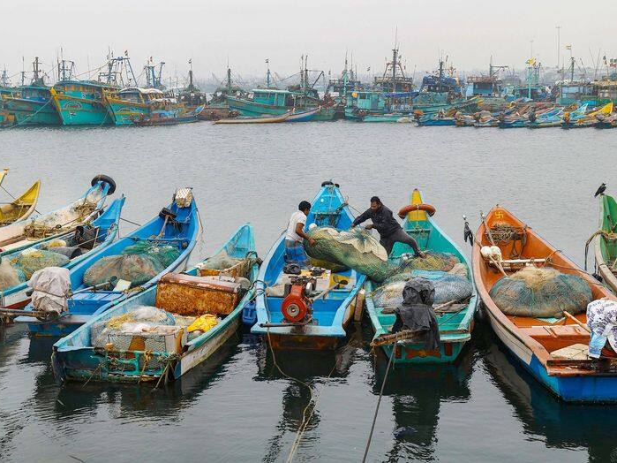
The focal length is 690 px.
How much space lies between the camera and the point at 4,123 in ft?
247

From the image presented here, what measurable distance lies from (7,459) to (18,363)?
3077 millimetres

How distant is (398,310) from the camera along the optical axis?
8973mm

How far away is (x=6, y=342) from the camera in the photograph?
37.4 ft

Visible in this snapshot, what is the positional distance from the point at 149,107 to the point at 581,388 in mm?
71253

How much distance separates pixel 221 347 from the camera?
10720 millimetres

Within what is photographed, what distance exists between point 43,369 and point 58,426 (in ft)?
6.68

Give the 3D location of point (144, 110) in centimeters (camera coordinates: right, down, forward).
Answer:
(-1756, -1289, 7425)

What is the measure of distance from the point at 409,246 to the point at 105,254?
594cm

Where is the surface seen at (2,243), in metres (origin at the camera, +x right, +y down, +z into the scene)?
(-6.80, 0.27, 15.48)

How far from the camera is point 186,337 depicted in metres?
9.43

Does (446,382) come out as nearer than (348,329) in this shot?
Yes

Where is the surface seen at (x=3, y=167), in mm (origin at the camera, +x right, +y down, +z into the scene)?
(-18416, -3859, 42013)

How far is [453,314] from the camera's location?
10183 mm

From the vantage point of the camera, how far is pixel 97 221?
54.1 feet

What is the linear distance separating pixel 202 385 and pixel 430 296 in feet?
11.0

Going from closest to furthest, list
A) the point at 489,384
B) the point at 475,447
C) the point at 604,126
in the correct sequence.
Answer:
the point at 475,447, the point at 489,384, the point at 604,126

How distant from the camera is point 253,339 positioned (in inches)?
439

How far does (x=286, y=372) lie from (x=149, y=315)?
2.10 metres

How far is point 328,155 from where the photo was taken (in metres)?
45.0

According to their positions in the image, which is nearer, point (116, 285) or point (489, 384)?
point (489, 384)

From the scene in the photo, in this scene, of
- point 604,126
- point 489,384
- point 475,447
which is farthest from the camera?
point 604,126

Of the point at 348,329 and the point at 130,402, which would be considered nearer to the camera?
the point at 130,402
